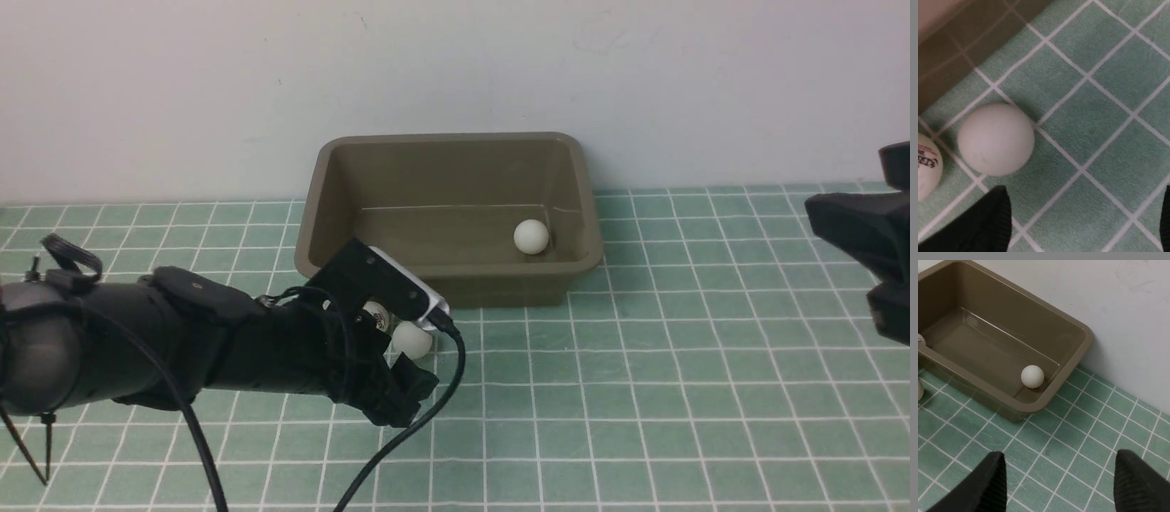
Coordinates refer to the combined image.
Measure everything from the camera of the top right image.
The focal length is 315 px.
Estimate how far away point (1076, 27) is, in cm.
22.8
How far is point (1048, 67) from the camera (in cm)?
21.6
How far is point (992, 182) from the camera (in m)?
0.187
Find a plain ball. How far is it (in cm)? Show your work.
Pixel: (995, 139)
Endpoints: (970, 166), (1023, 112)
Apparent span = sqrt((1023 - 970)^2 + (166 - 112)^2) = 76 px
Real span: about 4.1 cm
Distance from the camera = focal length * real span / apparent span = 315 * 4.1 / 76 = 17.0 cm
